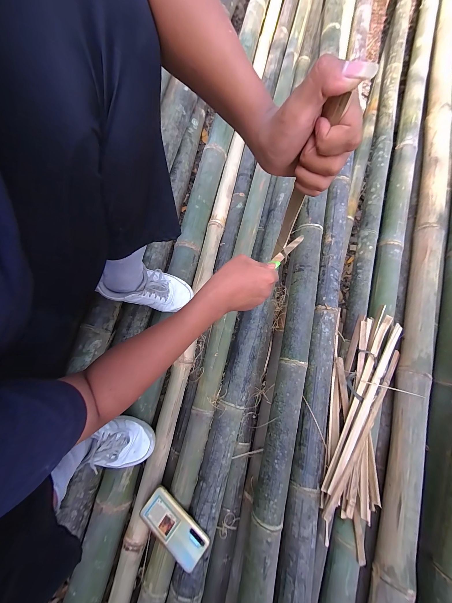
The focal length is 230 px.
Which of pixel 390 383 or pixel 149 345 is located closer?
pixel 149 345

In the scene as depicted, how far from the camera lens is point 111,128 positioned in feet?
0.785

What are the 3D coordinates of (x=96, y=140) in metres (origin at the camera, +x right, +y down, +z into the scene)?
(-0.137, -0.170, 0.238)

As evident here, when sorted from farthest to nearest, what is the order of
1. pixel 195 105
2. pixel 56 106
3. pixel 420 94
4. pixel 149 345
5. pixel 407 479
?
1. pixel 420 94
2. pixel 195 105
3. pixel 407 479
4. pixel 149 345
5. pixel 56 106

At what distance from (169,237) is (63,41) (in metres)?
0.269

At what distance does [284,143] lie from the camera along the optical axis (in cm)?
20.6

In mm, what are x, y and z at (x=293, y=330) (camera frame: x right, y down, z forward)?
(177, 76, 595)

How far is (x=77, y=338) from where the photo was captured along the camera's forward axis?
21.38 inches

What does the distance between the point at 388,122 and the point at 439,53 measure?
0.548 meters

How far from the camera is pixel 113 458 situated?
0.497 meters

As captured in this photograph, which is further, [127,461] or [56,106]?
[127,461]

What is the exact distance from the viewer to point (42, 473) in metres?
0.233

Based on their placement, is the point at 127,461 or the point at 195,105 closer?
the point at 127,461

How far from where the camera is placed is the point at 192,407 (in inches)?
23.31

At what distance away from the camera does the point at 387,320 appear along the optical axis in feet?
2.254

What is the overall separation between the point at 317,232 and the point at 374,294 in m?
0.294

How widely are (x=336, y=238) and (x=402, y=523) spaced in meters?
0.798

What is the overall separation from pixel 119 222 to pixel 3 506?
13.39 inches

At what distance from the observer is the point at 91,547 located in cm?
53.5

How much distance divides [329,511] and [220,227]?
2.666 ft

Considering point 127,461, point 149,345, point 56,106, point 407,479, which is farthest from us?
point 407,479

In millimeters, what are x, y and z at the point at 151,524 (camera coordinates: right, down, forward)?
(-169, 507, 513)

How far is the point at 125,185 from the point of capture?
0.307m
